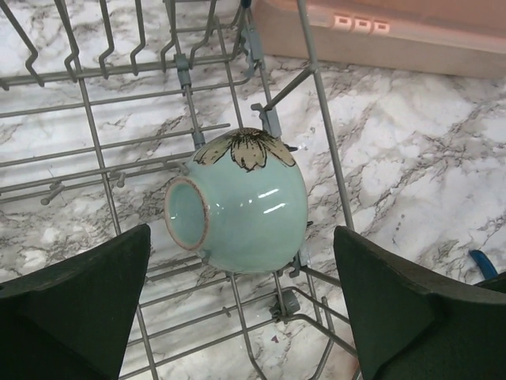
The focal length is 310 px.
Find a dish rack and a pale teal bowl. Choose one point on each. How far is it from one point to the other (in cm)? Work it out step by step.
Dish rack: pixel (247, 43), depth ≈ 26.7 cm
Pale teal bowl: pixel (236, 211), depth ≈ 20.1 cm
Offset in the image plane ≈ 14.2 cm
Depth offset = 26.7 − 20.1 = 6.6 cm
Distance = √(offset in the image plane² + depth offset²) = √(14.2² + 6.6²) = 15.7 cm
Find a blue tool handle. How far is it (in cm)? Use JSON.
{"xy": [484, 261], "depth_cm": 42.8}
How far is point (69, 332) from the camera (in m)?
0.085
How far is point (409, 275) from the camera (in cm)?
8.6
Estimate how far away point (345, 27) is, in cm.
26.4
